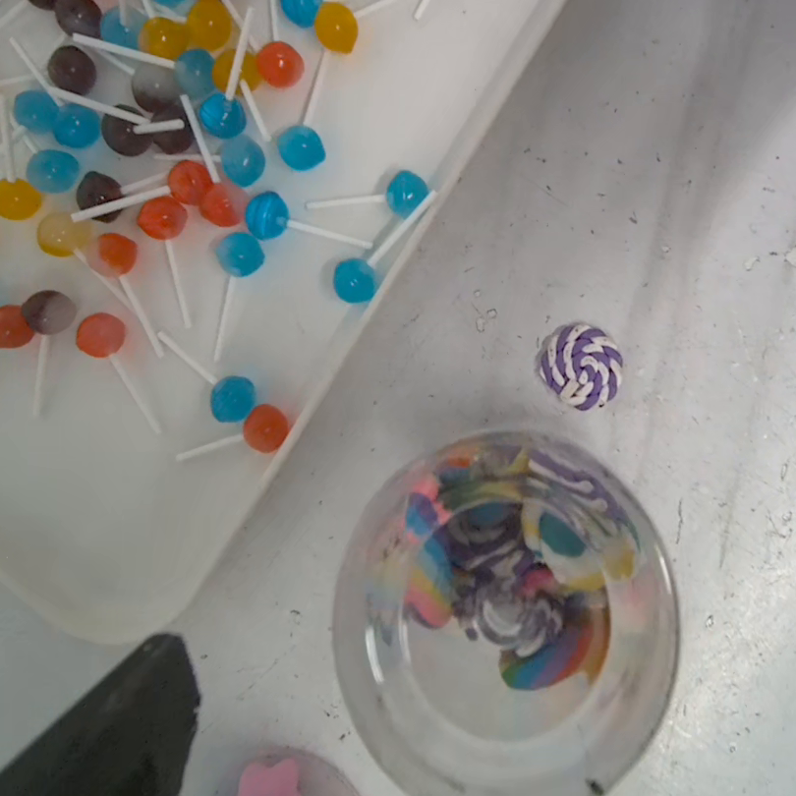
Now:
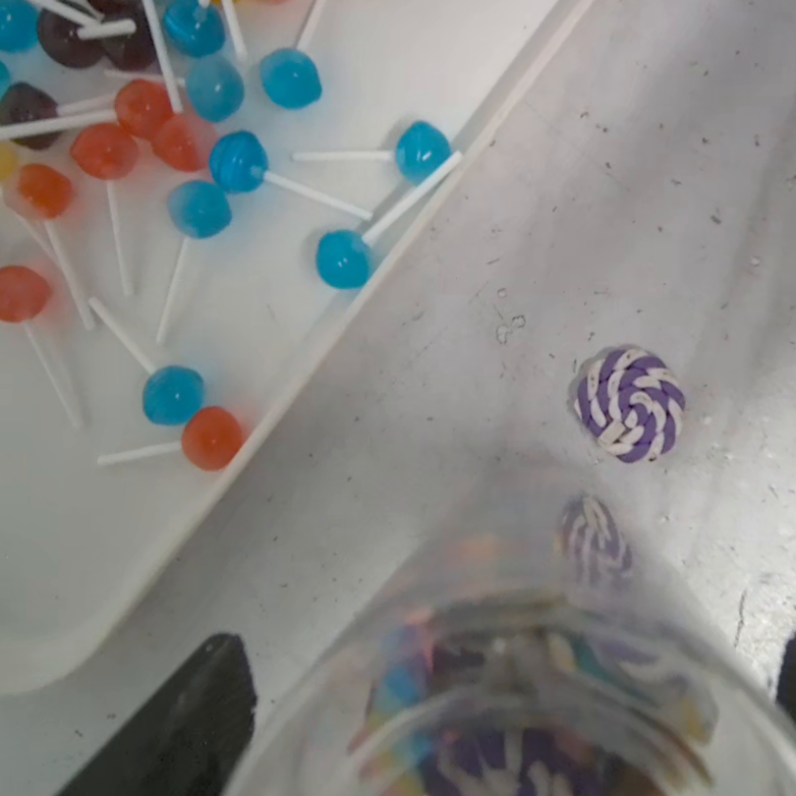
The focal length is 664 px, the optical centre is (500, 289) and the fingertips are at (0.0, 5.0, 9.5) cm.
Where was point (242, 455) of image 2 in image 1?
[290, 438]
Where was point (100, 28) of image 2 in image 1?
[152, 125]
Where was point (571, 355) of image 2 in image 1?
[534, 334]
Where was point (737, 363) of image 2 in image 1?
[659, 326]
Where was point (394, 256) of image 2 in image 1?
[393, 274]
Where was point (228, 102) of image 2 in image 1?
[254, 170]
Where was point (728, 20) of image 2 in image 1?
[629, 68]
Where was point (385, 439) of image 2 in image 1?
[398, 416]
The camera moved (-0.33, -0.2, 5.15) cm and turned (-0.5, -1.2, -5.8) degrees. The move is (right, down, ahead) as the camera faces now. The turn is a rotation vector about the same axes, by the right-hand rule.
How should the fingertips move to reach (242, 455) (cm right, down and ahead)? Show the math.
Match in image 1: (290, 438)
Lens distortion: small
Without the rotation = (290, 438) rotated by (0.5, 1.2, 5.8) degrees = (292, 410)
Disparity in x = 292 - 242 = 50 px
Pixels from centre = 292 - 500 = -208 px
Depth = (focal length × move right - pixels from centre × move ahead) / disparity = (664 × (-0.33) - (-208) × 5.15) / 50 = (-219.12 - (-1071.2)) / 50 = 852.08 / 50 = 17.0 cm
Right of the camera ≈ -6.7 cm
Down from the camera ≈ 4.0 cm
From the fingertips = (right, down, depth) - fingertips = (-6.7, 4.0, 17.0) - (0.0, 5.0, 9.5) = (-6.7, -1.0, 7.5) cm
Would the fingertips close on that exact spot? no
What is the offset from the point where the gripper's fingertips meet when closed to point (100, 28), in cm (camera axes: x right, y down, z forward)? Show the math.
Match in image 1: (152, 125)
Lens distortion: small
Without the rotation = (152, 125) rotated by (0.5, 1.2, 5.8) degrees = (187, 87)
Disparity in x = 187 - 100 = 87 px
Pixels from centre = 187 - 500 = -313 px
Depth = (focal length × move right - pixels from centre × move ahead) / disparity = (664 × (-0.33) - (-313) × 5.15) / 87 = (-219.12 - (-1611.95)) / 87 = 1392.83 / 87 = 16.0 cm
Right of the camera ≈ -9.7 cm
Down from the camera ≈ -5.9 cm
From the fingertips = (right, down, depth) - fingertips = (-9.7, -5.9, 16.0) - (0.0, 5.0, 9.5) = (-9.7, -10.9, 6.5) cm
Would the fingertips close on that exact spot? no
